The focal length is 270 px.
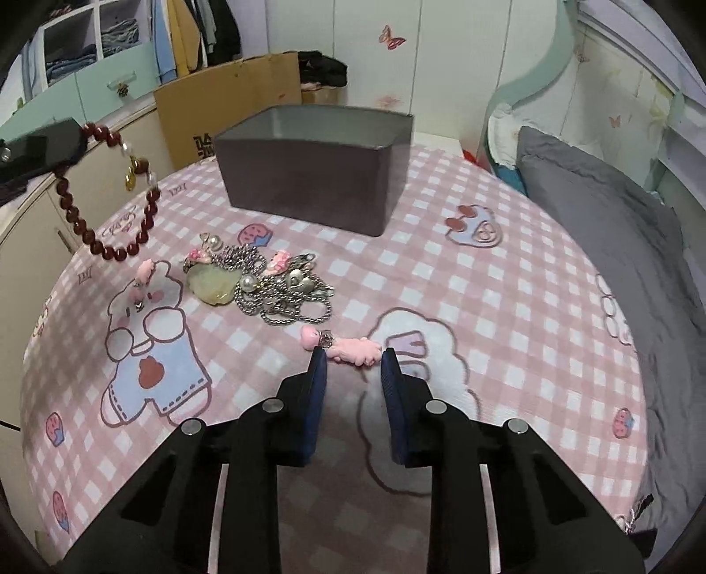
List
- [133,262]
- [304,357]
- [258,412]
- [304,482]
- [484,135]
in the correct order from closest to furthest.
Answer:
[258,412] → [304,482] → [304,357] → [133,262] → [484,135]

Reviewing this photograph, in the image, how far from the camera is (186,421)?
6.4 centimetres

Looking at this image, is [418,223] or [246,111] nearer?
[418,223]

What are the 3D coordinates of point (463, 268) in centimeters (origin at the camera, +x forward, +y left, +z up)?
(17.2, -7.4, 1.3)

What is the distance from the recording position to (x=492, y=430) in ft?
0.220

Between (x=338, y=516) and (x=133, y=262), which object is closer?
(x=338, y=516)

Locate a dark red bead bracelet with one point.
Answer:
(108, 186)

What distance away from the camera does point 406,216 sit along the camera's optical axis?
20.6 centimetres

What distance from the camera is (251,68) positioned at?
1.726ft

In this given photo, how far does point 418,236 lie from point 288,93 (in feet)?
2.875

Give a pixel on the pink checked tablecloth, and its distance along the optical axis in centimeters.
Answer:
(508, 309), 15.1 centimeters

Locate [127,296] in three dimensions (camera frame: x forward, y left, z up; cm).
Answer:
(15.6, 17.0, -0.7)

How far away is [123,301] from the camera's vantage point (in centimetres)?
15.3

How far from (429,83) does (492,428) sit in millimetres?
1375

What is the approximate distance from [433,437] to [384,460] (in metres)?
0.047

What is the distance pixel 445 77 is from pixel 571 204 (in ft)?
2.658

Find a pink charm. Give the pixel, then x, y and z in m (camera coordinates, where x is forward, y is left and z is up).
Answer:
(353, 349), at (0.131, -0.001, -0.030)

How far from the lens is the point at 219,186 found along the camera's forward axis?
0.243 m

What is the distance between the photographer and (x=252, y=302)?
6.08 inches

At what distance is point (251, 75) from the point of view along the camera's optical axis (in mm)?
540
